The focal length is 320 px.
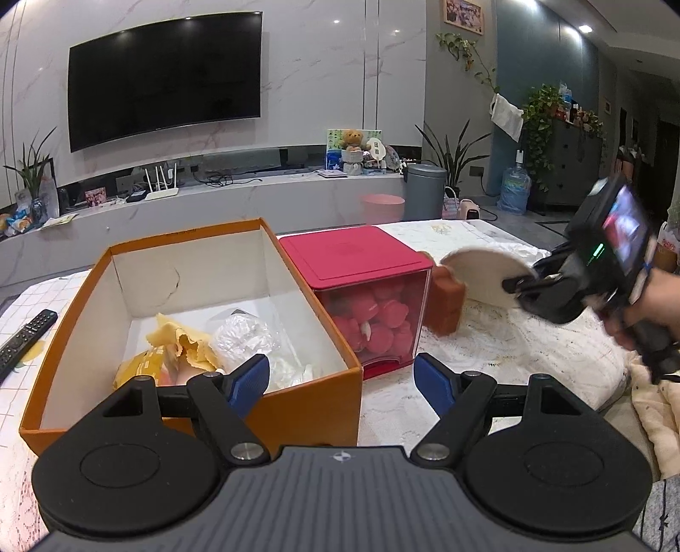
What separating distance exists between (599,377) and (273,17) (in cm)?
218.2

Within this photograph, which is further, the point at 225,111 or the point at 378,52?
the point at 378,52

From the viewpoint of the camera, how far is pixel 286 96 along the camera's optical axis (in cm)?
168.3

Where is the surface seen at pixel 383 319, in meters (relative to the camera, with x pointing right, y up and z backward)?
(0.041, -0.032, -0.300)

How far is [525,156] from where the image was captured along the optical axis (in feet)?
7.943

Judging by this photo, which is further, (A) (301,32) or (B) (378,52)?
(B) (378,52)

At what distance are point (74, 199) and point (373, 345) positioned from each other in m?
2.200

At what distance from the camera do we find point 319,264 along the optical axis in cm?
27.9

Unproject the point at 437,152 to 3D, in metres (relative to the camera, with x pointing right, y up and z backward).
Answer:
(0.738, 1.015, -2.215)

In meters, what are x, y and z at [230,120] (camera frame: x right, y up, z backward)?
(-0.653, 0.976, -1.639)

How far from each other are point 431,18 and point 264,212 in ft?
6.315

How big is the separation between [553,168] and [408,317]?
9.993ft

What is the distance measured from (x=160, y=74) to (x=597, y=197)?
1951 mm

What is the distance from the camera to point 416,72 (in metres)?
1.862

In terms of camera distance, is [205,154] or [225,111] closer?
[225,111]

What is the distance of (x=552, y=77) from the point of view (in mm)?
2205

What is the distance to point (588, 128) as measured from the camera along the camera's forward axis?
2.322 meters

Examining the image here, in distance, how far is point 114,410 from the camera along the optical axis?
0.069 meters

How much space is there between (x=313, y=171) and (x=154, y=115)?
1066mm

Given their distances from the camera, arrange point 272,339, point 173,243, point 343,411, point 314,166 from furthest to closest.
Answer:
point 314,166
point 173,243
point 272,339
point 343,411

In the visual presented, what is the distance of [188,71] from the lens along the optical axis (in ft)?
4.335

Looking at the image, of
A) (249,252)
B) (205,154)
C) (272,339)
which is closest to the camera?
(272,339)

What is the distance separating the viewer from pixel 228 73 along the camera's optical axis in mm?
1416
